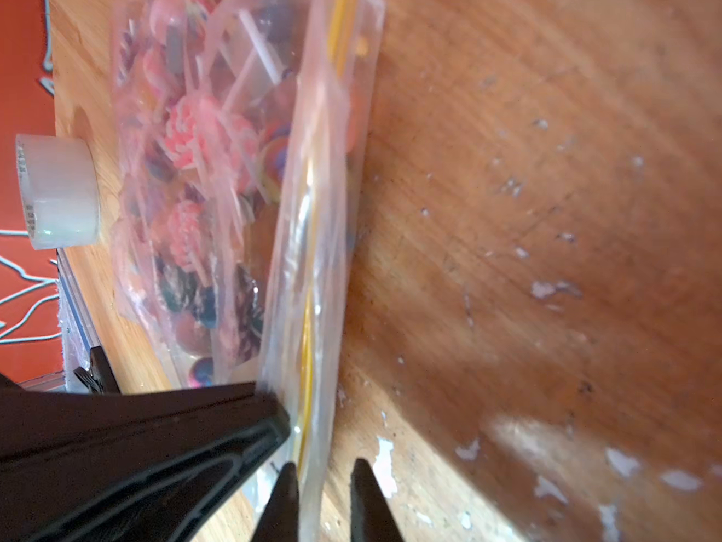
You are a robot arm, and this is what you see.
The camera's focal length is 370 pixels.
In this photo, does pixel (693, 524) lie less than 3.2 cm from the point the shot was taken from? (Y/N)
N.

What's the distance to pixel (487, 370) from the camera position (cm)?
Around 9.1 cm.

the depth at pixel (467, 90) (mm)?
Around 85 mm.

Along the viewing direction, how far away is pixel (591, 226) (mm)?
Around 74 mm.

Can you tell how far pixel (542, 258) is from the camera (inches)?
Around 3.1 in.

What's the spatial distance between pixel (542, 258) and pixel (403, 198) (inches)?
Around 1.4 in.

